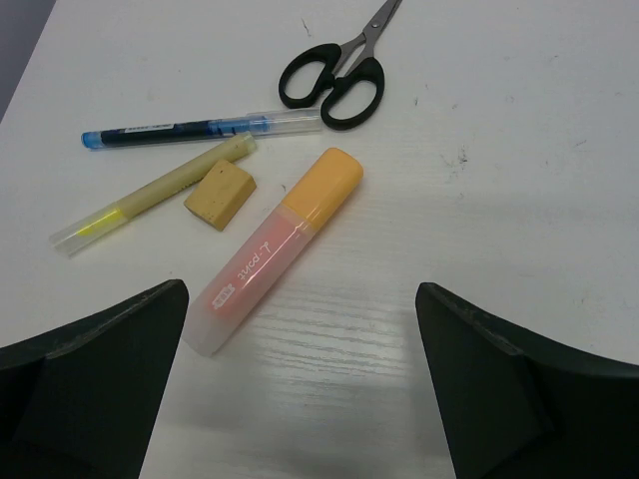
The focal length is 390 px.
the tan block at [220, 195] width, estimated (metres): 0.033
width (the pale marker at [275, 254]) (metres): 0.023
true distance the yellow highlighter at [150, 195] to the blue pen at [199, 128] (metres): 0.047
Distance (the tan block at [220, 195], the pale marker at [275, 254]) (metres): 0.046
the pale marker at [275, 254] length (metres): 0.118
